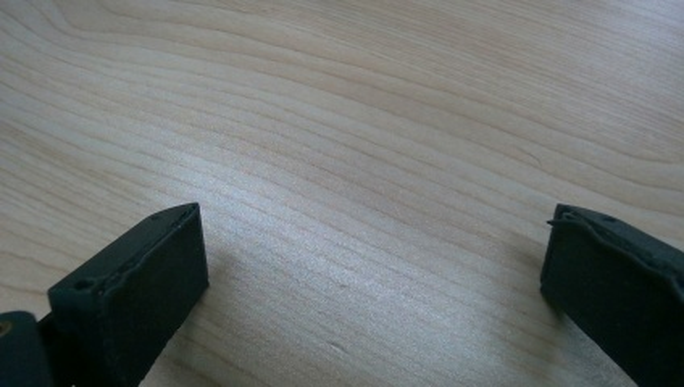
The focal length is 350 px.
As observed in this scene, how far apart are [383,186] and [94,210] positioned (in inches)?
3.51

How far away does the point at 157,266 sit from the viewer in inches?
2.63

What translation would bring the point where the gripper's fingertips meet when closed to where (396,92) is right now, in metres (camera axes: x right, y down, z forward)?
(0.011, -0.043, 0.014)

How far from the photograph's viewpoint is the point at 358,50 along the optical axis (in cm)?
13.6

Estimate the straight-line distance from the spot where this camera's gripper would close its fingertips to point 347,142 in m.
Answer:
0.03

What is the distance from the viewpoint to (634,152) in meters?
0.11

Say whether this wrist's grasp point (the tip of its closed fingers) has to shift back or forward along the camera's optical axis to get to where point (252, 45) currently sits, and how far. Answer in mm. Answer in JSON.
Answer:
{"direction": "forward", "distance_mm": 25}

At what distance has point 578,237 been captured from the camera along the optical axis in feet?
0.23

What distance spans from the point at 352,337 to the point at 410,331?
0.01 metres

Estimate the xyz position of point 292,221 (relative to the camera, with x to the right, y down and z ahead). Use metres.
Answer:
(-0.014, 0.009, 0.105)

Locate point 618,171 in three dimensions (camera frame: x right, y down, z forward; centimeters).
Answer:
(8.8, -0.7, 11.1)

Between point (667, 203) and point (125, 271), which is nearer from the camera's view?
point (125, 271)

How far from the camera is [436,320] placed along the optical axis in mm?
92

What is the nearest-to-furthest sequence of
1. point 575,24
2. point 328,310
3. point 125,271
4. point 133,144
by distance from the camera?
point 125,271, point 328,310, point 133,144, point 575,24

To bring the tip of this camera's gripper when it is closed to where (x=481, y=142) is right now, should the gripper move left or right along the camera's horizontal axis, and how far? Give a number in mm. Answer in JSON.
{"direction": "right", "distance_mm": 38}

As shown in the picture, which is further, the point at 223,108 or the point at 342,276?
the point at 223,108

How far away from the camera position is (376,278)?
97 mm

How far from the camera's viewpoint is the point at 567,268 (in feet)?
0.24

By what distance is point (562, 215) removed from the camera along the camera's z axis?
72 millimetres

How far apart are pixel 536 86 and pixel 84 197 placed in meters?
0.16

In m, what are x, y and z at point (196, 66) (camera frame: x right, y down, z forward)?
(-0.055, -0.048, 0.133)

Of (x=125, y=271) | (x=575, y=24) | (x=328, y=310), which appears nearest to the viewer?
(x=125, y=271)

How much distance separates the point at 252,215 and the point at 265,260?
1.5cm

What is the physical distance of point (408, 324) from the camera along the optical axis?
3.60 inches

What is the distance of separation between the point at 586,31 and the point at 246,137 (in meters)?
0.14

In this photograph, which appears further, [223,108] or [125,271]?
[223,108]

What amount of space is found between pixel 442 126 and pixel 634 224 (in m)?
0.06
